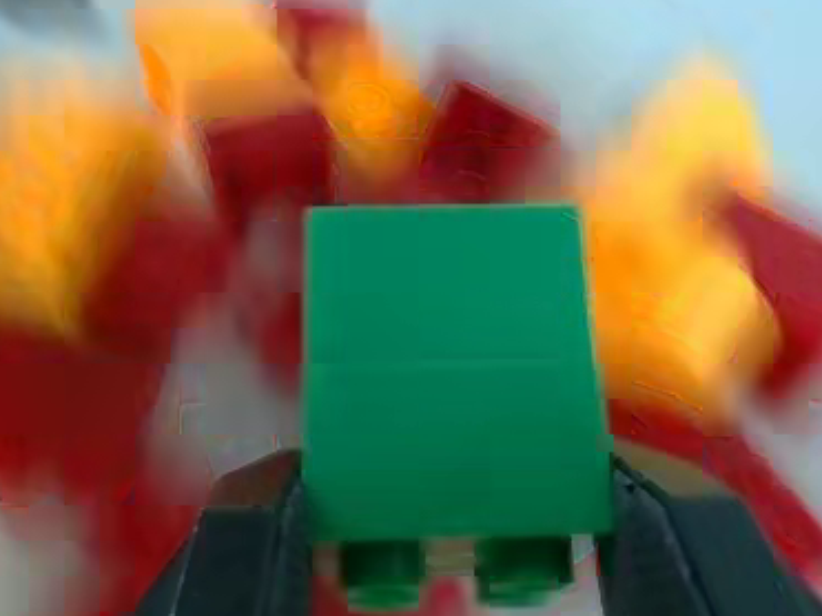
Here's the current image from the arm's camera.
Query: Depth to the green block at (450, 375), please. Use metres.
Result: ~0.091 m
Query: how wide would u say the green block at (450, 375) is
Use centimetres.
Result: ~3.1 cm
